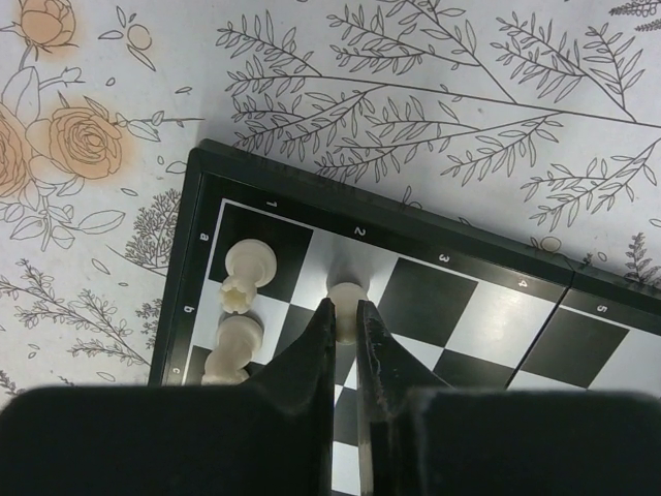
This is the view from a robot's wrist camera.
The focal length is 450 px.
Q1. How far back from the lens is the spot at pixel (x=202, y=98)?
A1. About 6.1 in

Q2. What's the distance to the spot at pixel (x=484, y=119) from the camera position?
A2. About 6.0 in

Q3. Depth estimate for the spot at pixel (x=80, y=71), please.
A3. About 6.1 in

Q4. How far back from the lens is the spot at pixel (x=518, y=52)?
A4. About 5.6 in

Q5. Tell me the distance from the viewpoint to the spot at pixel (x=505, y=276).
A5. About 6.3 in

